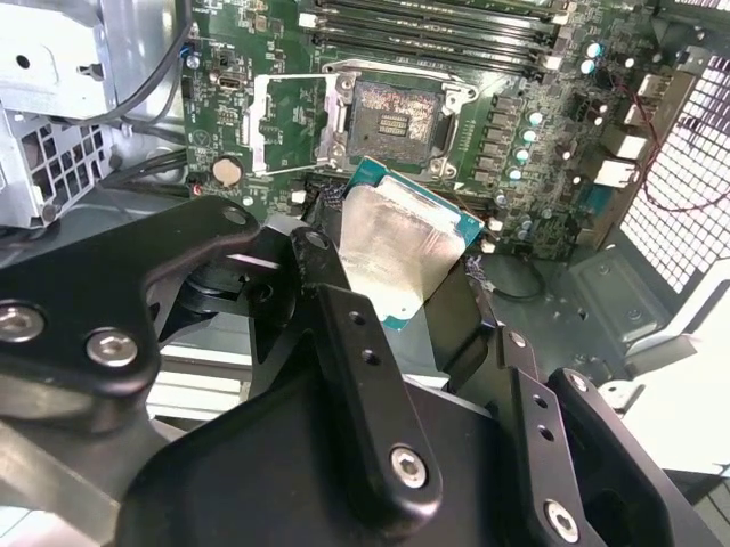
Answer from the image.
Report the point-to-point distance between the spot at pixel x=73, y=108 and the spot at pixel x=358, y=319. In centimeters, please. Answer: approx. 22.0 centimetres
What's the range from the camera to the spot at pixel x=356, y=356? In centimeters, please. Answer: approx. 7.7 centimetres
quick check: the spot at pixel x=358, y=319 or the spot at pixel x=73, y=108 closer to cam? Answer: the spot at pixel x=358, y=319
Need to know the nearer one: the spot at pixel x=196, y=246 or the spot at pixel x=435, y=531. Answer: the spot at pixel x=435, y=531
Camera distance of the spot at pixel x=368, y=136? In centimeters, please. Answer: approx. 31.0 centimetres
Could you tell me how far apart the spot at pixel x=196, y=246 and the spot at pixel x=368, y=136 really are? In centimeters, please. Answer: approx. 24.1 centimetres
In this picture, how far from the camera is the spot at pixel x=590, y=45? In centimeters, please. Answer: approx. 27.2 centimetres
